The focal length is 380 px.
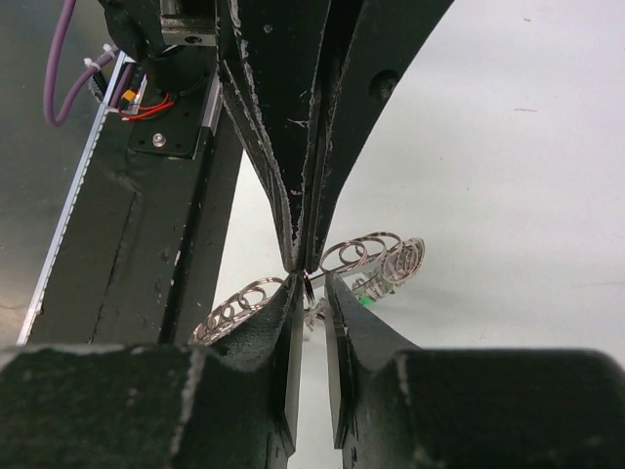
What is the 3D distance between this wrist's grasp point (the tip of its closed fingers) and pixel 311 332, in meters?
0.221

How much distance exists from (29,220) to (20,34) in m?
0.253

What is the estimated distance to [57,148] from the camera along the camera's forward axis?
0.414m

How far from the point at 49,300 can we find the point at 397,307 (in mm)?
332

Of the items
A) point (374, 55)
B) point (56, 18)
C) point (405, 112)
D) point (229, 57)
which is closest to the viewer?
point (374, 55)

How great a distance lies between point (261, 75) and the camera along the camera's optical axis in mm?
95

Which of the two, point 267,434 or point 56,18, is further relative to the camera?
point 56,18

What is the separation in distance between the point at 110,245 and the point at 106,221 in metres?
0.027

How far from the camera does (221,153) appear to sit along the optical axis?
0.421 meters

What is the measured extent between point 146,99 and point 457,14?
1.302ft

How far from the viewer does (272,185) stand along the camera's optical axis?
14.5 centimetres

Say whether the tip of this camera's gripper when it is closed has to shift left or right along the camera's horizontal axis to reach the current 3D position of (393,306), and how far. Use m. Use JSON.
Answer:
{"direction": "right", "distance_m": 0.074}

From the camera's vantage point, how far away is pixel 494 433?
30mm

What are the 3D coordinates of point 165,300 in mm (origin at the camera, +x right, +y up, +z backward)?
(-144, -61, -363)

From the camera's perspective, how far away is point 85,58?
0.439 m

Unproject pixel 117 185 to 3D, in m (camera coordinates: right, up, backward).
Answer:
(-0.209, 0.054, -0.398)

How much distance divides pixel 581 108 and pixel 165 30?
484mm

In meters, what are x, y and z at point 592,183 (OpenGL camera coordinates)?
(0.302, 0.059, -0.414)

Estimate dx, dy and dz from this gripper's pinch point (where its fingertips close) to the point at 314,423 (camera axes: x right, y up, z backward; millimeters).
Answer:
(-1, -147, -183)

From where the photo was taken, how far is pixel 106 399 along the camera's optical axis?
3.2 cm

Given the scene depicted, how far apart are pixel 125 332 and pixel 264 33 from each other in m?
0.339

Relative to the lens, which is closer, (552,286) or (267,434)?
(267,434)

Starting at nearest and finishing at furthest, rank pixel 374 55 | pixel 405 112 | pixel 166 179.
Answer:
1. pixel 374 55
2. pixel 166 179
3. pixel 405 112

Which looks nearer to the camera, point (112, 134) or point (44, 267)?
point (44, 267)

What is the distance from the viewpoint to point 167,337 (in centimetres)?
35.7

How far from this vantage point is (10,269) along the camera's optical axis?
37.0cm

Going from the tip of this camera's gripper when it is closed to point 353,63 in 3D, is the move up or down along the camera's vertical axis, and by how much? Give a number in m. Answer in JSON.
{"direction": "up", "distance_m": 0.061}
